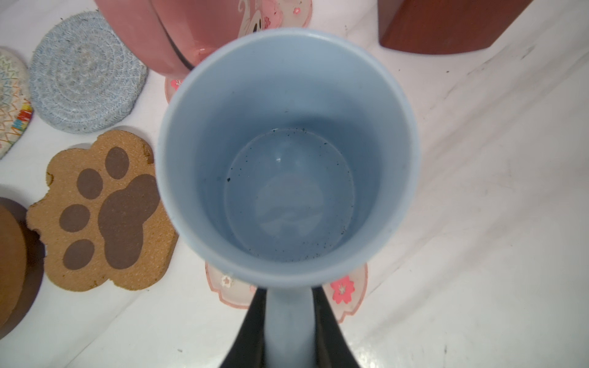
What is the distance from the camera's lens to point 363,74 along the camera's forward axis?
0.072 meters

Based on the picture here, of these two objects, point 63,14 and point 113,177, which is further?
point 63,14

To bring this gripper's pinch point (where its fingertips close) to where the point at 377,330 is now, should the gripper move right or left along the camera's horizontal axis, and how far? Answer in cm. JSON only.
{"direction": "right", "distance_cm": 6.5}

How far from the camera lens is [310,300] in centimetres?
6.8

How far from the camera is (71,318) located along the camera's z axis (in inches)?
6.13

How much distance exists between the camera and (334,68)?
0.077 m

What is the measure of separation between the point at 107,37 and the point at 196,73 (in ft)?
0.627

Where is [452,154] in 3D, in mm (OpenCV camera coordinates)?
(130, -14, 161)

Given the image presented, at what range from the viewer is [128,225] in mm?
158

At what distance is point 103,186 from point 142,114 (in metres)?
0.063

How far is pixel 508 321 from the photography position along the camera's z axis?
0.143 metres

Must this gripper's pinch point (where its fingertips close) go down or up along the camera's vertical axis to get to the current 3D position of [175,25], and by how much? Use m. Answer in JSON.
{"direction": "up", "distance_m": 0.106}

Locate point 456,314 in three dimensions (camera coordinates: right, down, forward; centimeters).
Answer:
(12.0, 9.3, 14.5)

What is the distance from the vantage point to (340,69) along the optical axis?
0.076 m

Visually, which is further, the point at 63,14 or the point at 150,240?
the point at 63,14

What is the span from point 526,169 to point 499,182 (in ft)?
0.076

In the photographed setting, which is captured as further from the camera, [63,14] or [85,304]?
[63,14]

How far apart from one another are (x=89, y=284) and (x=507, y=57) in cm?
37.2

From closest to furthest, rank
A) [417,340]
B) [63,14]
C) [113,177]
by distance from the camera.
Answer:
[417,340] → [113,177] → [63,14]

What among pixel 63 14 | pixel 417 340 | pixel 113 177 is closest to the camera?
pixel 417 340

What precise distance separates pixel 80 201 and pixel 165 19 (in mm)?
164

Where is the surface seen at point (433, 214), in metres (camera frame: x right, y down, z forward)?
(0.111, 0.029, 0.155)

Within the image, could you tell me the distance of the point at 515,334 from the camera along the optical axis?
0.142 m

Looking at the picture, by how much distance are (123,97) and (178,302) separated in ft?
0.535

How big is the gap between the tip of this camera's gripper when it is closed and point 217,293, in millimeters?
85

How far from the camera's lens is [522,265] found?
5.83 inches

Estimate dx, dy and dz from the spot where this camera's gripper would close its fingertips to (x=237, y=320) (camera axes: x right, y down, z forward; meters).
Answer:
(-0.035, 0.049, 0.056)
